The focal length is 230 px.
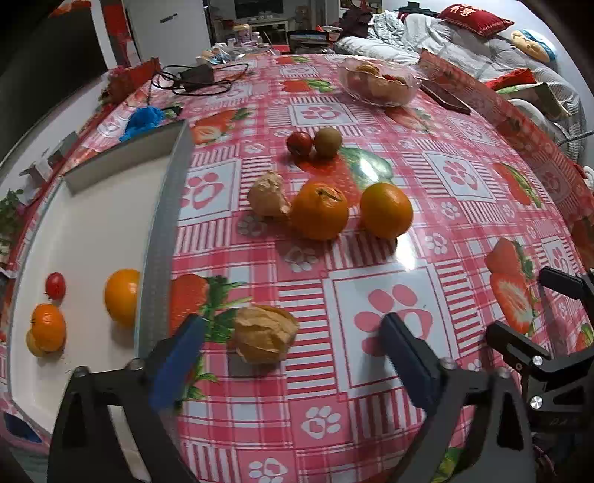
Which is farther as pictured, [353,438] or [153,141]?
[153,141]

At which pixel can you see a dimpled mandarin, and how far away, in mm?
(320, 210), 121 mm

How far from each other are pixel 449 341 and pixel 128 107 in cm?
61.1

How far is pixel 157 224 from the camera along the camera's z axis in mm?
120

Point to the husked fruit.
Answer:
(266, 333)

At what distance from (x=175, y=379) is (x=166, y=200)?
0.115 metres

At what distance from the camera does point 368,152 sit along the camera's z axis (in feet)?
0.622

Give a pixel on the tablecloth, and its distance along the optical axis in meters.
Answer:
[390, 260], 0.133 meters

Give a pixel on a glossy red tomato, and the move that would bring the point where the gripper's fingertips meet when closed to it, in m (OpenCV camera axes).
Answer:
(299,143), offset (0.007, -0.127, 0.044)

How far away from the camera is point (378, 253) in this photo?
0.447 ft

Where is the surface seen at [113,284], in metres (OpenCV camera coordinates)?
(-0.097, 0.017, 0.095)

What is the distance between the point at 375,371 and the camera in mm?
101

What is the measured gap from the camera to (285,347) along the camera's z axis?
0.093m

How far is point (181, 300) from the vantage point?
0.127 meters

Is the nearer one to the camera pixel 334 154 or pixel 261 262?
pixel 261 262

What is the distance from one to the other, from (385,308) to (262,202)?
0.315 feet

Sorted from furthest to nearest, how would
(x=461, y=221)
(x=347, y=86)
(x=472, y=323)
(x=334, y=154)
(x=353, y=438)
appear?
(x=347, y=86), (x=334, y=154), (x=461, y=221), (x=472, y=323), (x=353, y=438)

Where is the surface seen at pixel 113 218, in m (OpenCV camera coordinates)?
(-0.167, -0.033, 0.165)

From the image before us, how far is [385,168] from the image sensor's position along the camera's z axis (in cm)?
17.7

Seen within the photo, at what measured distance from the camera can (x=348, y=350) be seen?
108mm

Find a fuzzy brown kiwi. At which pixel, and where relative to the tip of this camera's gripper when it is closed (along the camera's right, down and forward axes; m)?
[327, 141], offset (0.031, -0.128, 0.042)

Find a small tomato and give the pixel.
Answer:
(55, 285)

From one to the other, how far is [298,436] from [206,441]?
1.93 inches
